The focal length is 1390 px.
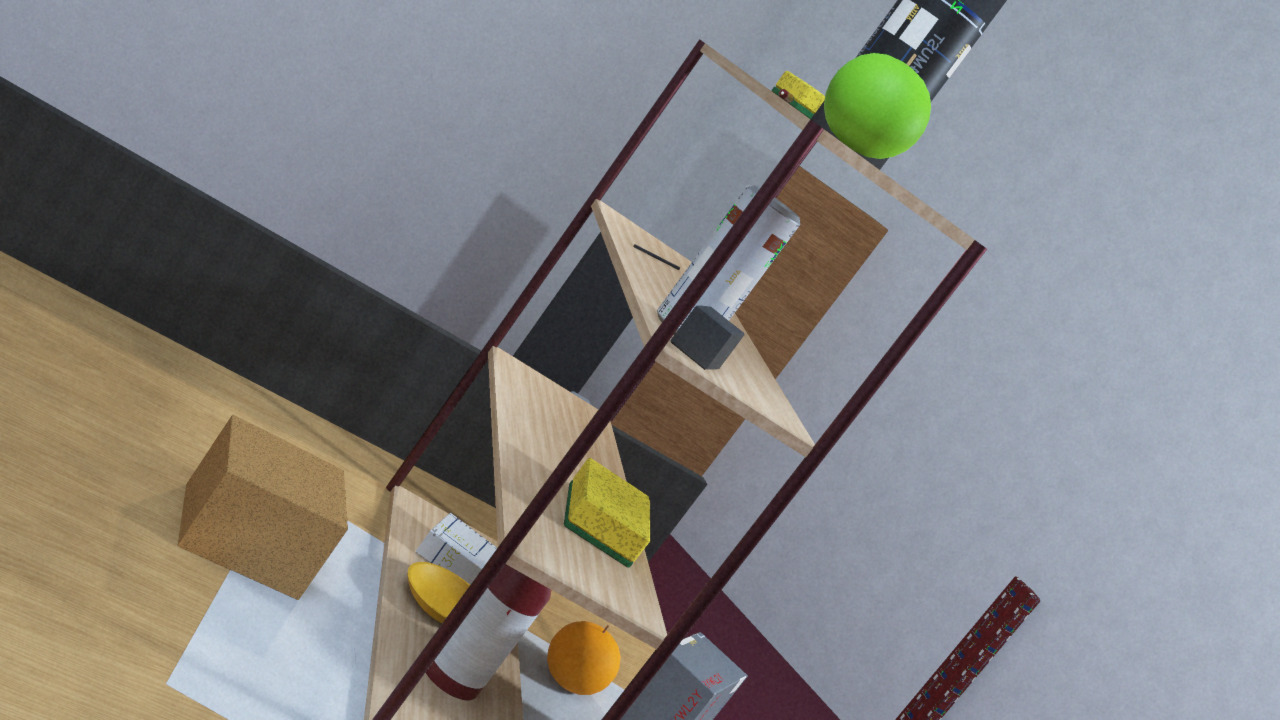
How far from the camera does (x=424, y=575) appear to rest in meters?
1.419

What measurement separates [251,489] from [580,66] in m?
3.507

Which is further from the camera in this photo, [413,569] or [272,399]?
[272,399]

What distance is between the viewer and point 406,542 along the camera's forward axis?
1.484 metres

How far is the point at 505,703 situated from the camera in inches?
51.99

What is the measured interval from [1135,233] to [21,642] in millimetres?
3617

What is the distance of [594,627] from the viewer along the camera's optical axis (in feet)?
4.732

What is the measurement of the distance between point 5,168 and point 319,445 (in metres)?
0.442

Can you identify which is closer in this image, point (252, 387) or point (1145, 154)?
point (252, 387)

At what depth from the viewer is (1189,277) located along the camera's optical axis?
3910mm

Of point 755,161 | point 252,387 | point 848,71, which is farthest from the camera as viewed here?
point 755,161

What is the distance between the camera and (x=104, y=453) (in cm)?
127.4

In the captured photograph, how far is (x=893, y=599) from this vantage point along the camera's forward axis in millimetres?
4216

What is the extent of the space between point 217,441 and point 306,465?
0.277ft

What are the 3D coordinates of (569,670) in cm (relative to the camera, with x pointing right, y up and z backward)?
(-7.2, -31.6, -141.4)

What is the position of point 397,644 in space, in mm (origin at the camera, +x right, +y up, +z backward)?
(-225, -264, -1289)

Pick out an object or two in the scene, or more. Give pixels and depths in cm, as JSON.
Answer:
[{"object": "block", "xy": [707, 337], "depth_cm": 108.0}, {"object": "sponge", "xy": [608, 512], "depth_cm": 120.7}]

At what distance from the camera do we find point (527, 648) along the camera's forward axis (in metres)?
1.472
